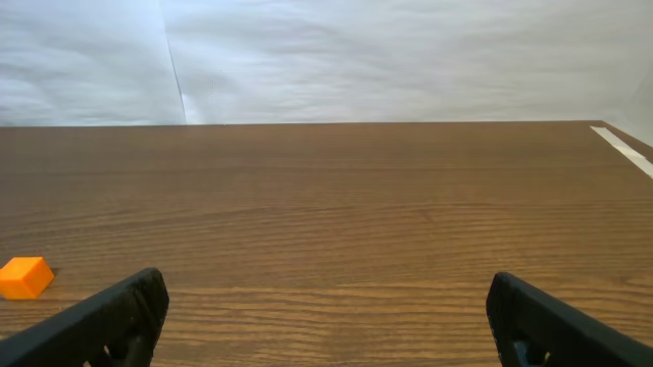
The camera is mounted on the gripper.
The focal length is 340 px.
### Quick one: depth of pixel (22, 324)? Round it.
28 cm

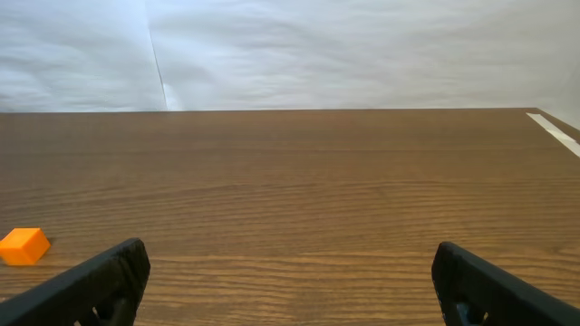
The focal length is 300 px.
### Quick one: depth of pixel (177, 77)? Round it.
59 cm

